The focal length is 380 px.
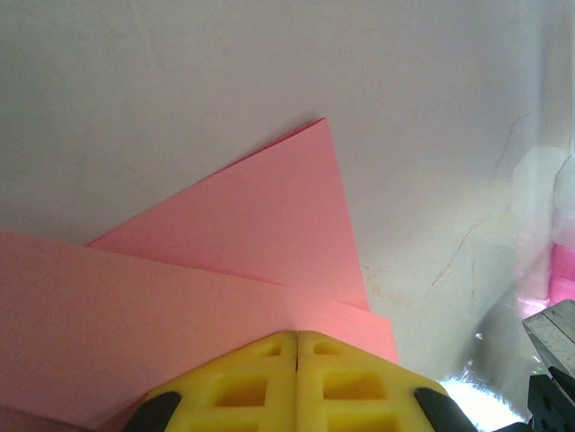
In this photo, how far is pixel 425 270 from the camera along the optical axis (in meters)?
0.14

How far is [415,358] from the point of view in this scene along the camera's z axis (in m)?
0.15

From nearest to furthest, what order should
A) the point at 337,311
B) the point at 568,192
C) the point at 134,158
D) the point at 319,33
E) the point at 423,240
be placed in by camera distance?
the point at 134,158 < the point at 319,33 < the point at 337,311 < the point at 423,240 < the point at 568,192

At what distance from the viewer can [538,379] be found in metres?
0.20

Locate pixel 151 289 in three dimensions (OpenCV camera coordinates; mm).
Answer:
(-24, 13, 66)

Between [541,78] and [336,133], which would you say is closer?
[336,133]

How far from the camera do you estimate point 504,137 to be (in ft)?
0.53

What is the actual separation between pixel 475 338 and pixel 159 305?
0.18 m

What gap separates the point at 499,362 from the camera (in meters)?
0.23

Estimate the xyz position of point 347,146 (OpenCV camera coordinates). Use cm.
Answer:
(1.5, -1.8, 9.5)

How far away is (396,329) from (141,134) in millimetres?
108

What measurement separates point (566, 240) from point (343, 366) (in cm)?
24.9

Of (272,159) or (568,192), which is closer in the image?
(272,159)

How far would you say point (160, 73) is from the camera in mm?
61

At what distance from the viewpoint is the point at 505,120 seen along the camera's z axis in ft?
0.53

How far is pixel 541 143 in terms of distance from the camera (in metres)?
0.20

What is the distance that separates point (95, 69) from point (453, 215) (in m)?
0.13

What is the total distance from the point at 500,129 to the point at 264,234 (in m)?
0.13

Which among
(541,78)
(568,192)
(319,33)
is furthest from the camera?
(568,192)

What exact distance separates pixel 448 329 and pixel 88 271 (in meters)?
0.15

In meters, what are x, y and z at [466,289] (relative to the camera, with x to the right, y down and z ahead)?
(0.081, 0.033, 0.168)

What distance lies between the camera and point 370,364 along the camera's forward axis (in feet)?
0.24

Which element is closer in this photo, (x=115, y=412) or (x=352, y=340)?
(x=115, y=412)
